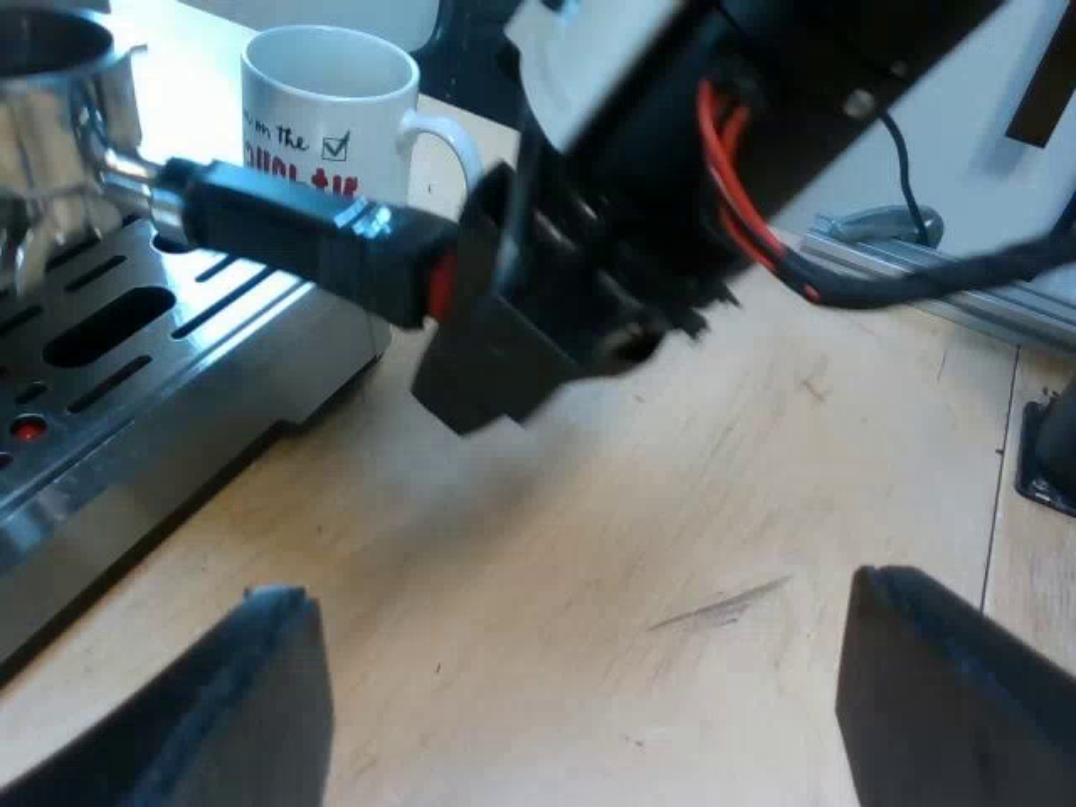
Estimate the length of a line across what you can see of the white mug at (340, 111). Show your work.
Actual size ≈ 10.2 cm
Edges: (242, 94), (467, 133)
Apparent size = √((467 − 242)² + (133 − 94)²) = 228 px
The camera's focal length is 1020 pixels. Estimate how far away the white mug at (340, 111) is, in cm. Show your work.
Depth = focal length × actual size / apparent size = 1020 × 10.2 / 228 = 45.6 cm
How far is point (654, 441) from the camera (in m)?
0.462
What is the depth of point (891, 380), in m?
0.535
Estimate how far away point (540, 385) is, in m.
0.249
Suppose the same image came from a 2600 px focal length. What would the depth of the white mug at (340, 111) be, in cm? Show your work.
Depth = focal length × actual size / apparent size = 2600 × 10.2 / 228 = 116.3 cm
